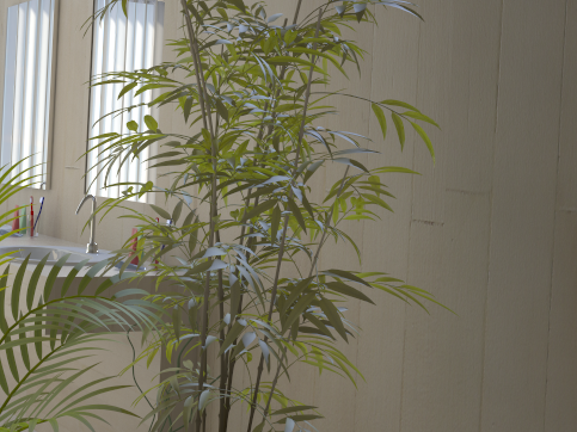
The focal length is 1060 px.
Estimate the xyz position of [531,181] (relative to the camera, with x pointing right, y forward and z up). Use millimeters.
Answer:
(507, 2281, 73)

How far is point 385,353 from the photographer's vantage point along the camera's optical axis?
267 cm

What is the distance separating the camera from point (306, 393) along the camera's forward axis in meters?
2.95

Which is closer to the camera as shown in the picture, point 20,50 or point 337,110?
point 337,110

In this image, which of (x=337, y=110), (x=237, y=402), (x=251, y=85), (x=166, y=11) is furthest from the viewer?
(x=166, y=11)

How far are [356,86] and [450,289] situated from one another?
0.62m

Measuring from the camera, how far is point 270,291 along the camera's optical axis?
2316 mm

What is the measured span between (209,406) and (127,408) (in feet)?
1.17

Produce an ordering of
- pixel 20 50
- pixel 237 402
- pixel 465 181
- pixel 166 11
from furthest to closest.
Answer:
pixel 20 50, pixel 166 11, pixel 237 402, pixel 465 181

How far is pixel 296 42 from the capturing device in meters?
2.11

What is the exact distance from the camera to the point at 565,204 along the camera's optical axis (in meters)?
2.20

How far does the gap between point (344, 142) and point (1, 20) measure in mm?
2988

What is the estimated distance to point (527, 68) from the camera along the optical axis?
2.29m

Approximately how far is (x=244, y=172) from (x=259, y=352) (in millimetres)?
1160

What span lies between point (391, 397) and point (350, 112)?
29.0 inches

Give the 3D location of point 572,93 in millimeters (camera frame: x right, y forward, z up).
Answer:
(571, 2188, 249)

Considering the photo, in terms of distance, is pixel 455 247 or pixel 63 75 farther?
pixel 63 75

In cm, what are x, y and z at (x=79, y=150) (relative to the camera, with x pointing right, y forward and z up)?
(-87, 433, 27)

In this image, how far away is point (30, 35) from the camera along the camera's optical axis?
479cm

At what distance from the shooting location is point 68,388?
13.2ft

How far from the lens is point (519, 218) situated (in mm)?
2308

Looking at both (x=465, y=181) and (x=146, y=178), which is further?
(x=146, y=178)

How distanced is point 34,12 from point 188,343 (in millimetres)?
2250
